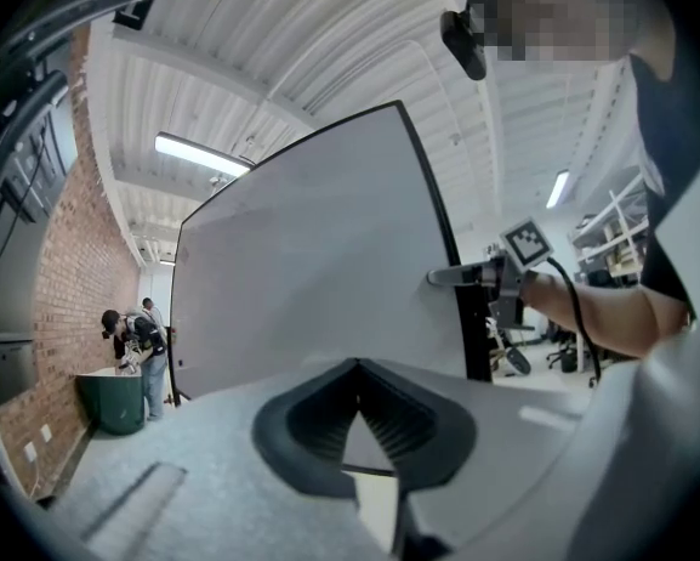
the point at 410,211 vs the point at 498,362, which is further away
Answer: the point at 498,362
Tell me how far into the scene the point at 455,210 sits, measured from the camera.
Answer: ~113.3 inches
What depth would a depth sensor at the camera report for the point at 403,313?
Answer: ~12.0 inches
What is the distance between the camera and the point at 382,237?
Answer: ~13.1 inches
How far does the camera sit from the point at 415,207?
Answer: ~12.5 inches
What's the range from the camera to the point at 371,294?
Answer: ~12.9 inches
Could you tell me how far apart the point at 382,237 and the point at 371,294 really are?
Answer: ~4.2 inches
Tell me the distance between the point at 410,211 and the point at 455,210.
Answer: ~130.1 inches
